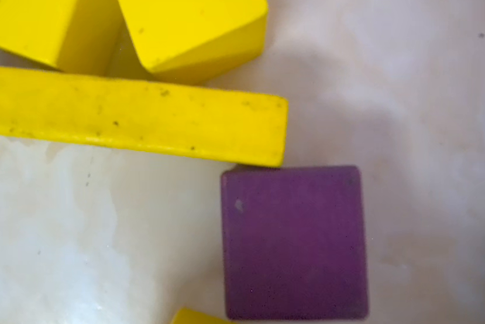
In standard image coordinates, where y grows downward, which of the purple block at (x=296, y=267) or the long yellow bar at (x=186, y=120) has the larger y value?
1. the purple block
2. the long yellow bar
1. the purple block
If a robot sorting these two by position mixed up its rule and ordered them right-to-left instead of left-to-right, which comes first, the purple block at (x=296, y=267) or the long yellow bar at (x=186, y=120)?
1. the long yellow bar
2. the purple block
2. the purple block
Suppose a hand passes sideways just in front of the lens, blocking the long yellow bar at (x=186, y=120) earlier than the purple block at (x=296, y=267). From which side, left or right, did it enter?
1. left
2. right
1. left
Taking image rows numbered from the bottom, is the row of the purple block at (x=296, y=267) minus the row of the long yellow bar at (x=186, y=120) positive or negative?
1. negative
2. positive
1. negative
